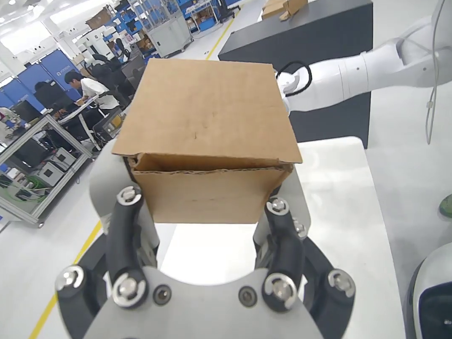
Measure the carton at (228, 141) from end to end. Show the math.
Physical size ≈ 8.4 cm
Edge pixels: (116, 140), (296, 142)
Apparent size = √((296 - 116)² + (142 - 140)²) = 180 px
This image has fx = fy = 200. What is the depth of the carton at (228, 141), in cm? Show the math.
Depth = focal length × physical size / apparent size = 200 × 8.4 / 180 = 9.3 cm
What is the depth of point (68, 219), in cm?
231.9
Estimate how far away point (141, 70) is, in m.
4.574
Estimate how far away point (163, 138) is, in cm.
9.3
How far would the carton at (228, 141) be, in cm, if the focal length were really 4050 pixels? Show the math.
Depth = focal length × physical size / apparent size = 4050 × 8.4 / 180 = 189.0 cm
